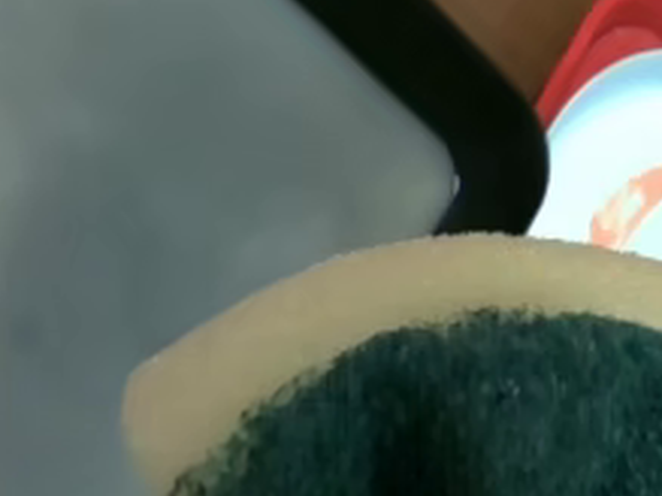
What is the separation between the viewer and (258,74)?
0.989ft

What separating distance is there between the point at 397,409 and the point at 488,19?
11.57 inches

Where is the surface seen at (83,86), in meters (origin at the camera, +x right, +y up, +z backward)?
(-0.063, 0.042, -0.278)

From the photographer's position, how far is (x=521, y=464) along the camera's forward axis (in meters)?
0.071

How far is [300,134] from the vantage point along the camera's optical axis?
306mm

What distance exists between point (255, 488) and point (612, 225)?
12.09 inches

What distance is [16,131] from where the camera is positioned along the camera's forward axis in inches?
10.60

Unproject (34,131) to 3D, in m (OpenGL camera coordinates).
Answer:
(-0.074, 0.029, -0.271)

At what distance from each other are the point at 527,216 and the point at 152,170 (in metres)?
0.111

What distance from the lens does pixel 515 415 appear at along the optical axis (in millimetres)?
71

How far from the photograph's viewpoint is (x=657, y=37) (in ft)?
1.239

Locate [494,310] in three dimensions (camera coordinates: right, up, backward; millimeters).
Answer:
(13, -5, -74)

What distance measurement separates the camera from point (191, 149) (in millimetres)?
290

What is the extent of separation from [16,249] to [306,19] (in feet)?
0.358

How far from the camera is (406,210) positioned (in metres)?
0.320

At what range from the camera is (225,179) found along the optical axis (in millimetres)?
293

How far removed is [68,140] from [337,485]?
21.6 centimetres
